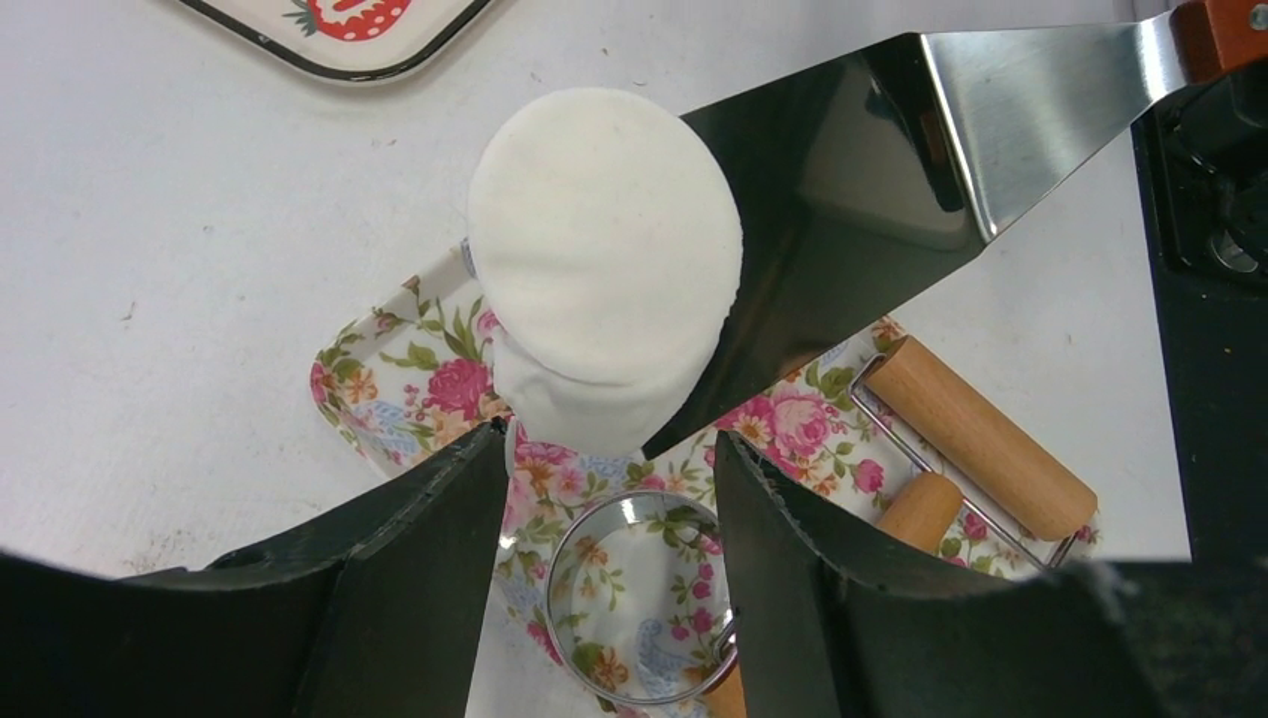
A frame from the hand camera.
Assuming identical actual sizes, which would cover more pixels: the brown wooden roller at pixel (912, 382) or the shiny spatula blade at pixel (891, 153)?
The shiny spatula blade
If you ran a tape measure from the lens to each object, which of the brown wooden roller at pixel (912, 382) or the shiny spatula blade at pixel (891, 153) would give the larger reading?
The brown wooden roller
